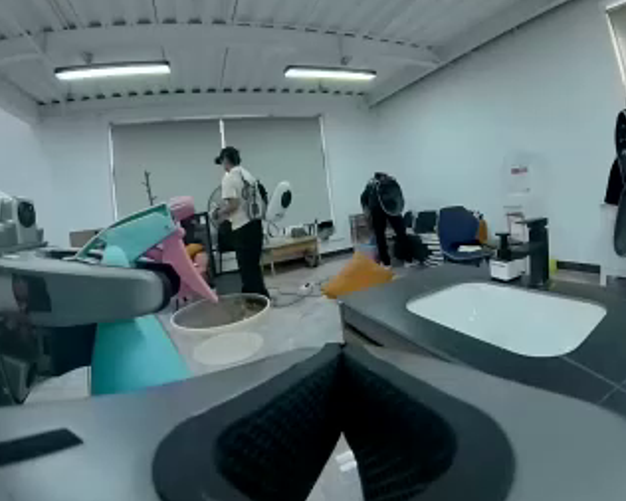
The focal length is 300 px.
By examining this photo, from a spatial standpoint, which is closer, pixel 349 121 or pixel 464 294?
pixel 464 294

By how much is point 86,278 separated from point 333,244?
537.6 cm

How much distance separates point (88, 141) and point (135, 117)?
0.851 metres

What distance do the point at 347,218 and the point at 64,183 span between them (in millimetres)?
4831

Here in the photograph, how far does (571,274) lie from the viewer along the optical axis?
245.4 cm

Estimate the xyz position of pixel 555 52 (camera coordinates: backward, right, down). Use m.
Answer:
(-2.073, 2.522, -1.978)

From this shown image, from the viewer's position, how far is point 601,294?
22.37 inches

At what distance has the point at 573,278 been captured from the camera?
2.352 metres

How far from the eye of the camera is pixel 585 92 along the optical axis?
6.398 feet

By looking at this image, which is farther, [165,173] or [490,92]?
[165,173]

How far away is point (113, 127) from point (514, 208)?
5.737 m

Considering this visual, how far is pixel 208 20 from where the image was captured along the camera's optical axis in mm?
2404

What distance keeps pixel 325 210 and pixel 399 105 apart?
2286mm

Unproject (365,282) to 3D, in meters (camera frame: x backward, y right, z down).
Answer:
(-2.397, 0.419, 0.261)

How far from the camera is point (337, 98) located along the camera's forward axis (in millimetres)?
4992

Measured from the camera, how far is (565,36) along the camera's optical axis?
190.9 centimetres

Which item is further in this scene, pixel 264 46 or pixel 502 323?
pixel 264 46

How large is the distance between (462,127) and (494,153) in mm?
626

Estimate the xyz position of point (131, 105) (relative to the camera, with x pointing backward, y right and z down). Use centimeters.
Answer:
(-403.6, -293.8, -217.2)

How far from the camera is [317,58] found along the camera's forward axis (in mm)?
3566

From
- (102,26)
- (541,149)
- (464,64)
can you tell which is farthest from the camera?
(464,64)

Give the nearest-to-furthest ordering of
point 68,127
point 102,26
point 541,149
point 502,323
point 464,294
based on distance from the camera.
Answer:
point 502,323 → point 464,294 → point 102,26 → point 541,149 → point 68,127

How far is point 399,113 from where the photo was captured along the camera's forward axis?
15.110 feet
